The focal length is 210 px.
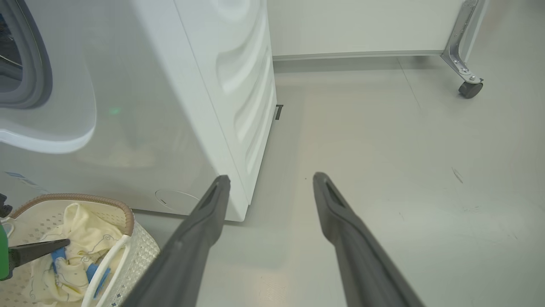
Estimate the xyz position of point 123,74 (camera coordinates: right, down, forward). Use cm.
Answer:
(-13.6, -7.2, 19.2)

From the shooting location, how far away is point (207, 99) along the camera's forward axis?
0.254 meters

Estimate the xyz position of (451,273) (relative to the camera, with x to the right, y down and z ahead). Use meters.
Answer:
(0.302, 0.201, 0.344)

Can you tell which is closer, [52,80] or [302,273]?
[52,80]

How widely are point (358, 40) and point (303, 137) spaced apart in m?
0.423

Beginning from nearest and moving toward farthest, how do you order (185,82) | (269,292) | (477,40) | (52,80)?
(185,82) → (52,80) → (269,292) → (477,40)

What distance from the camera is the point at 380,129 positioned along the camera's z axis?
588mm

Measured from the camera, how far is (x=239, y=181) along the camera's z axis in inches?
14.94

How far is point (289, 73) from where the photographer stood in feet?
2.791

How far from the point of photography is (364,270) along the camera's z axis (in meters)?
0.065

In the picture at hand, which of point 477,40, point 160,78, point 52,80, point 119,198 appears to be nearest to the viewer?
point 160,78

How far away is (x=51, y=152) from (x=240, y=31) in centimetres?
37.0

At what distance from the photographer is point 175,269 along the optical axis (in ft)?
0.207

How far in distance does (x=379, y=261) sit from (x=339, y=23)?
0.801m

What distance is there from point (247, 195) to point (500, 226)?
0.485 meters

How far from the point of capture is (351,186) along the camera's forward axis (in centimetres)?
48.0

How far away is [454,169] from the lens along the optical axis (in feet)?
1.557

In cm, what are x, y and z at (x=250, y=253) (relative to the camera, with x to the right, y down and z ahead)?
(-4.0, 19.3, 40.6)

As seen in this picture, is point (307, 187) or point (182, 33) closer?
point (182, 33)

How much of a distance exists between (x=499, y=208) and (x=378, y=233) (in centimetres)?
25.2

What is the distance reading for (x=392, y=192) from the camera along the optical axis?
0.458 m

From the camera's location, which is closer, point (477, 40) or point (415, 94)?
point (415, 94)

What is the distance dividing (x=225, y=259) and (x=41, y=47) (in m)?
0.399
